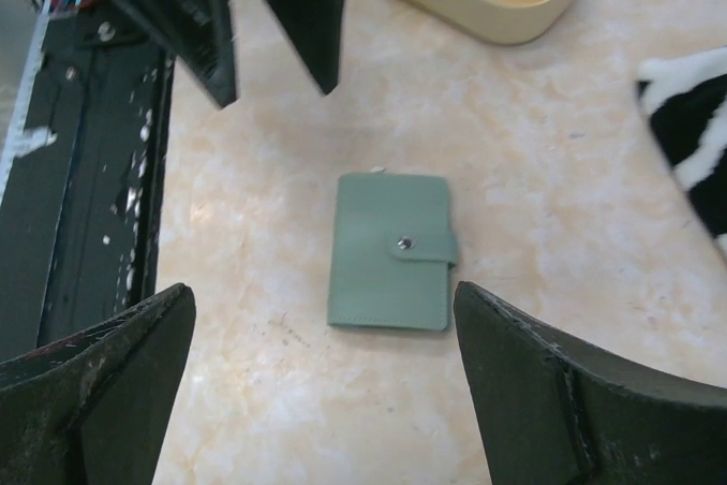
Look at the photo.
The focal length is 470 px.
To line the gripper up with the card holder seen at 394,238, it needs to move 41 mm right.
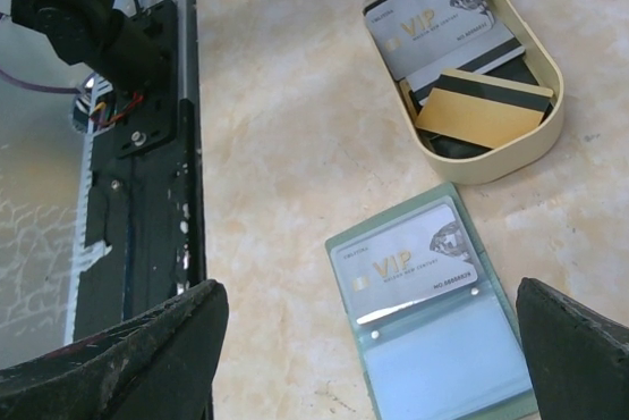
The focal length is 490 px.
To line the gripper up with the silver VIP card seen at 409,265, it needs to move 21 mm right.
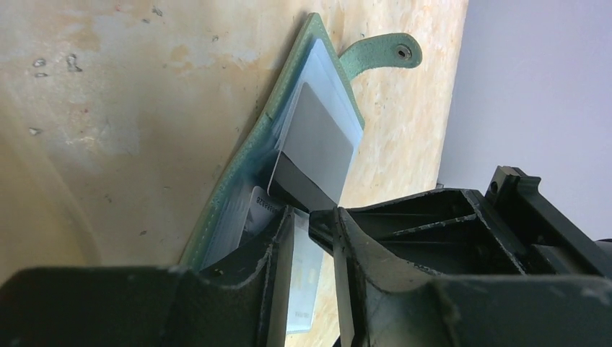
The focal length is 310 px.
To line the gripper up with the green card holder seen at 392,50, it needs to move 49 mm right.
